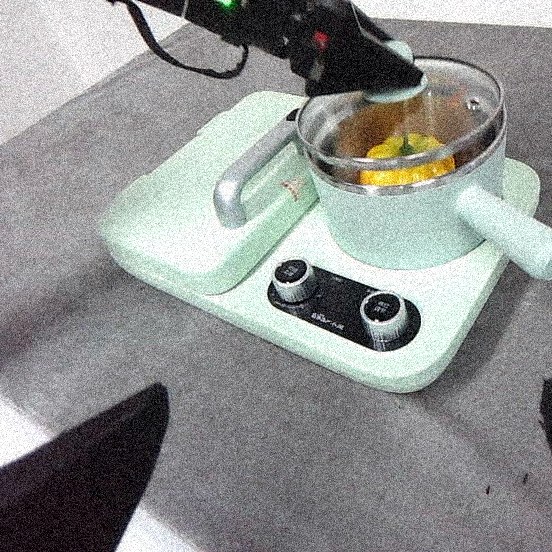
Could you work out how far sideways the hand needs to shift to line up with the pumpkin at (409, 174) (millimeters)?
right 38 mm
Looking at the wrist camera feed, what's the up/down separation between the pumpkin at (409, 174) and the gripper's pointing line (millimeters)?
up 7 mm
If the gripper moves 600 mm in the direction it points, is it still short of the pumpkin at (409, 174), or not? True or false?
false
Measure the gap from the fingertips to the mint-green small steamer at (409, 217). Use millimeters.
264 mm
